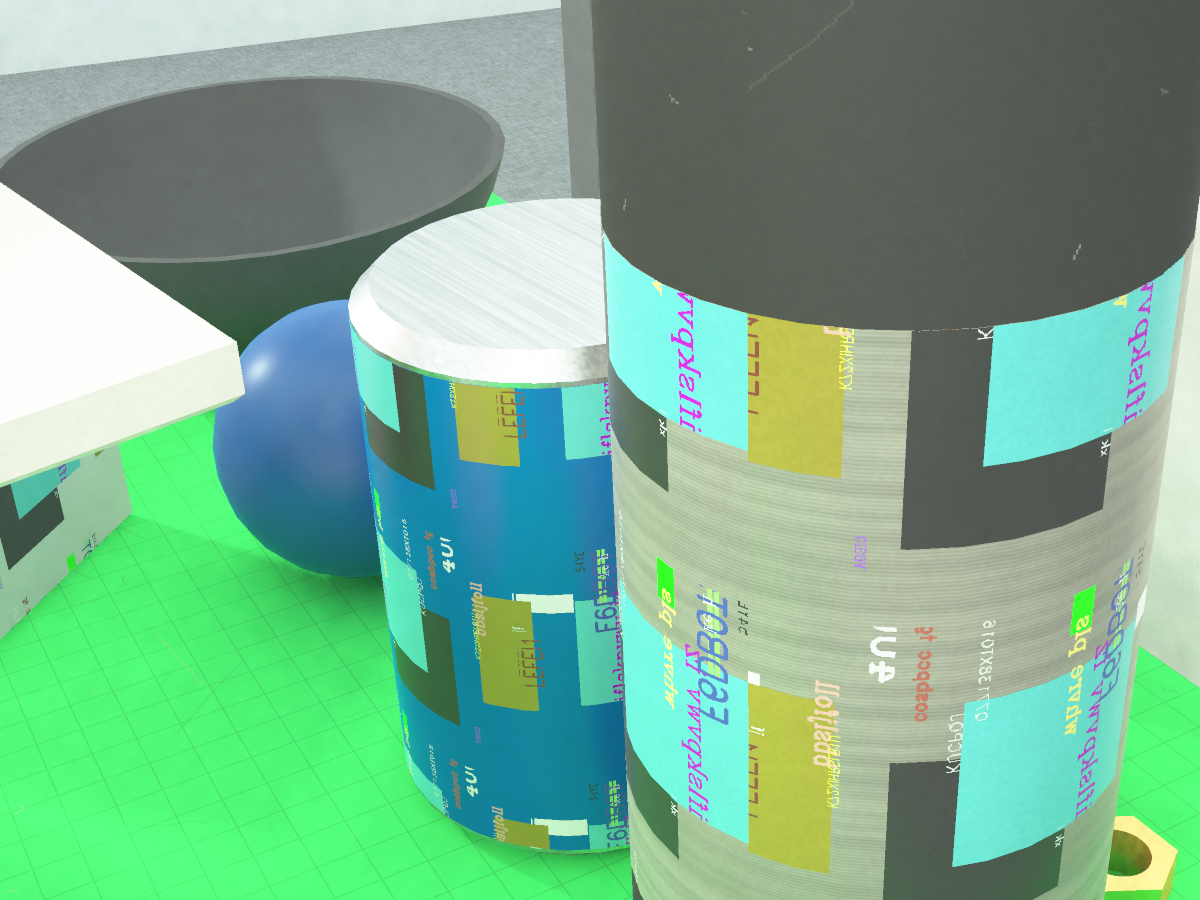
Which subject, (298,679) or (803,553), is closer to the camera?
(803,553)

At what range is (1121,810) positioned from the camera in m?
0.342

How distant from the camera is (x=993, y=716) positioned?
0.222 m

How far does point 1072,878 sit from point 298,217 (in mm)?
415

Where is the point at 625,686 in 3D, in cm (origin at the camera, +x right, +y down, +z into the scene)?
(0.4, 3.5, 25.8)

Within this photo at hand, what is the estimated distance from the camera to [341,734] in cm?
37.3

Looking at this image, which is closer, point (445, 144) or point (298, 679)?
point (298, 679)

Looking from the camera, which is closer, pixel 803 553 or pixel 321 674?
pixel 803 553

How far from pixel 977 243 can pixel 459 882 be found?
19.1cm

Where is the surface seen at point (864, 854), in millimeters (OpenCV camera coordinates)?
(36, 54, 233)

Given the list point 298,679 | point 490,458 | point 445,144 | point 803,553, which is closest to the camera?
point 803,553

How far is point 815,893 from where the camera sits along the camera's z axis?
0.239 meters

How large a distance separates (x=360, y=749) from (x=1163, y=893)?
0.535 ft

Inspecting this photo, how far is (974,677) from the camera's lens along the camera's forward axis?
218mm

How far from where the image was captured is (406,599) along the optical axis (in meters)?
0.320

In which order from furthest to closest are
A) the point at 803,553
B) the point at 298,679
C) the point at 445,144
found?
the point at 445,144, the point at 298,679, the point at 803,553

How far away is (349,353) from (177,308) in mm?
207

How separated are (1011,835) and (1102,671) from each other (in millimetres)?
26

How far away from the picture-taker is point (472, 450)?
29.1 centimetres

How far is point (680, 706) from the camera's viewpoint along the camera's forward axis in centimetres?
23.8

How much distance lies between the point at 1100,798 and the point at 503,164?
2724 mm

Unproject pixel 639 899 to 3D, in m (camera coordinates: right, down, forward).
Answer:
(0.006, 0.071, 0.275)

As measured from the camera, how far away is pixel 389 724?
1.231 feet
